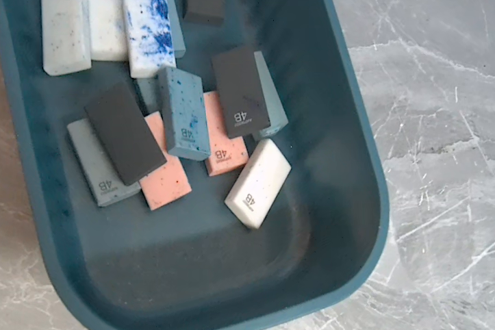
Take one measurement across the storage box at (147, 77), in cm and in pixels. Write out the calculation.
True size ≈ 16.3 cm
Opposite edges: (11, 109), (342, 32)
Size in the image = √((342 − 11)² + (109 − 32)²) = 340 px
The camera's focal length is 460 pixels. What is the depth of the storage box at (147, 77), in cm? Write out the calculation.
Distance = focal length × true size / size in the image = 460 × 16.3 / 340 = 22.1 cm
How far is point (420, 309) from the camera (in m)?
0.298
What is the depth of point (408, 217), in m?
0.309
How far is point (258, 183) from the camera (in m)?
0.262
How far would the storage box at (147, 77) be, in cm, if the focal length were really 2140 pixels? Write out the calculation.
Distance = focal length × true size / size in the image = 2140 × 16.3 / 340 = 102.6 cm
